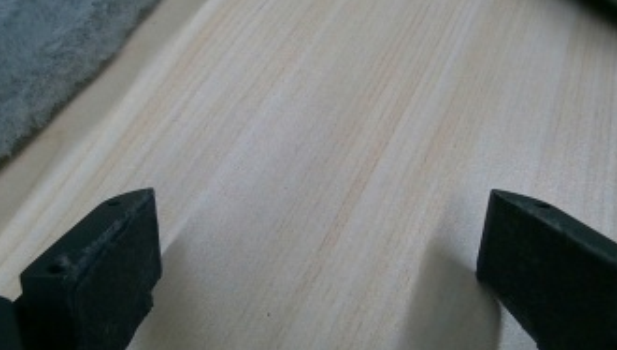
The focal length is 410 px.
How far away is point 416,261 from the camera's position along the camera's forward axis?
10.8 cm

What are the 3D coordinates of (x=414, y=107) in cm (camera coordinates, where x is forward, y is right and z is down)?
(13.3, 3.4, -2.1)

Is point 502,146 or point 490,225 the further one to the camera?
point 502,146

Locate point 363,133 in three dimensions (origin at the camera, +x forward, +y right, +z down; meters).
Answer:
(0.126, 0.017, -0.013)

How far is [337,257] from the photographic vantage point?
10.7cm

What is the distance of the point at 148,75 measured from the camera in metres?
0.133

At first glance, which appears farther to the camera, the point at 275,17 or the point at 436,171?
the point at 275,17

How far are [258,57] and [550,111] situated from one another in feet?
0.317

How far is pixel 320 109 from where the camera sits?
130 mm

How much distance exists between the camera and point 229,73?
13.5 centimetres

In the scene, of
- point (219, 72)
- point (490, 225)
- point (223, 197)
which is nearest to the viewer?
point (490, 225)

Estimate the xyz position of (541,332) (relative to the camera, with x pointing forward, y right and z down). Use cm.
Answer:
(7.7, 4.3, 2.9)

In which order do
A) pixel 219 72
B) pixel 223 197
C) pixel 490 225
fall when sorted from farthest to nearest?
pixel 219 72 > pixel 223 197 > pixel 490 225

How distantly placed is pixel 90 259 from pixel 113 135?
0.070 metres

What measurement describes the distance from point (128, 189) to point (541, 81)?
137 mm

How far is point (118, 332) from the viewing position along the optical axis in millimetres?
68

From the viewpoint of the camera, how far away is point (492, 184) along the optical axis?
120 millimetres

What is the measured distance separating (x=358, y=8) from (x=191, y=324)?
124 mm

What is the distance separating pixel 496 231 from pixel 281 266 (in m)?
0.051

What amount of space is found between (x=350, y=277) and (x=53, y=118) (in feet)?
0.336

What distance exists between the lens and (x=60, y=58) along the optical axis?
0.438 feet

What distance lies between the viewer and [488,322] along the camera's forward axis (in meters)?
0.101

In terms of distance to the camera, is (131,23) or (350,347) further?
(131,23)
